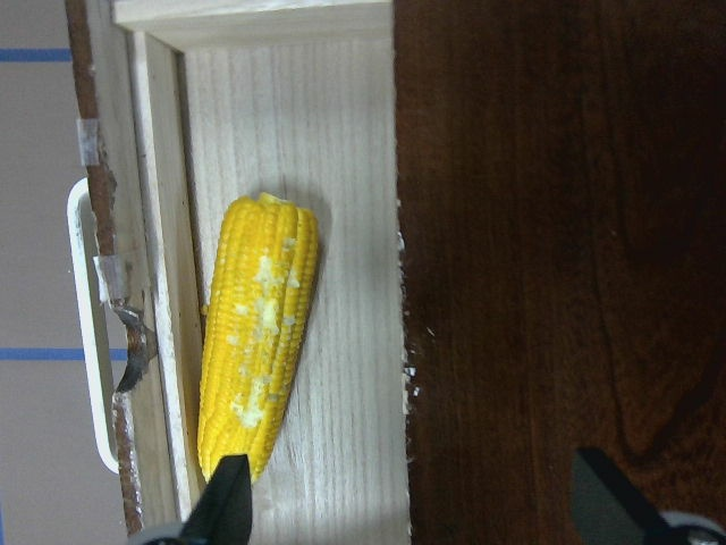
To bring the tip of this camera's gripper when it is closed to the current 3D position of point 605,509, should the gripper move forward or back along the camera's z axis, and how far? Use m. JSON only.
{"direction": "back", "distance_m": 0.036}

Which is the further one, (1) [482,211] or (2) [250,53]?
(2) [250,53]

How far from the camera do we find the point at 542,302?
0.706 feet

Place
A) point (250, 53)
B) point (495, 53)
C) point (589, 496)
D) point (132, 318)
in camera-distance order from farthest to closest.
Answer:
point (250, 53) > point (132, 318) > point (495, 53) > point (589, 496)

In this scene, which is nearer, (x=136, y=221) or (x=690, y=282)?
(x=690, y=282)

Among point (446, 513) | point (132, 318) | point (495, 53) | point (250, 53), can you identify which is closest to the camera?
point (495, 53)

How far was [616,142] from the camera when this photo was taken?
208mm

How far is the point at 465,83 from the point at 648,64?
0.071 m

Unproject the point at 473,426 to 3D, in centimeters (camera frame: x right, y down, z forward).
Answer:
(4.5, 6.4, 22.1)

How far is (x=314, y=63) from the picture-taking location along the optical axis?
0.941 feet

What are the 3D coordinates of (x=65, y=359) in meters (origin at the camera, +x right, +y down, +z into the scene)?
(-0.251, 0.071, 0.439)

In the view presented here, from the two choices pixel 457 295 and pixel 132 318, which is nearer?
pixel 457 295

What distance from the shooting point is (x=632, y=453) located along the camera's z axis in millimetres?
223

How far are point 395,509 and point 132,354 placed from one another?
0.179 m

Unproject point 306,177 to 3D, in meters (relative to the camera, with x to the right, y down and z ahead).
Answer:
(-0.033, -0.054, 0.295)

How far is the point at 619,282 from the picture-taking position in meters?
0.214

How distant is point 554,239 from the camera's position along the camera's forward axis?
212 millimetres

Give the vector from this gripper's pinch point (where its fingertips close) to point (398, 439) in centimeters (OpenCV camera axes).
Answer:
(0.7, 4.1, 15.4)

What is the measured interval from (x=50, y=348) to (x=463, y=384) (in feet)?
1.230

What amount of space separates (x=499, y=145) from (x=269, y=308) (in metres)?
0.130

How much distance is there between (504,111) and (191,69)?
17.9 cm

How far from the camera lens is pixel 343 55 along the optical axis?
286 millimetres

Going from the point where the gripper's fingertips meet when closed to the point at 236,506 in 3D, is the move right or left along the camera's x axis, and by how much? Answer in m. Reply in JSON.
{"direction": "left", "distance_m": 0.045}

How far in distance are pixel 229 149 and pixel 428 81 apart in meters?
0.135

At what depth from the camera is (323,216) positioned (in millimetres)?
297

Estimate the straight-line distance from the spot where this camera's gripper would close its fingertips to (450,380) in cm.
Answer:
6.4

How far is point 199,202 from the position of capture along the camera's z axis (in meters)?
0.298
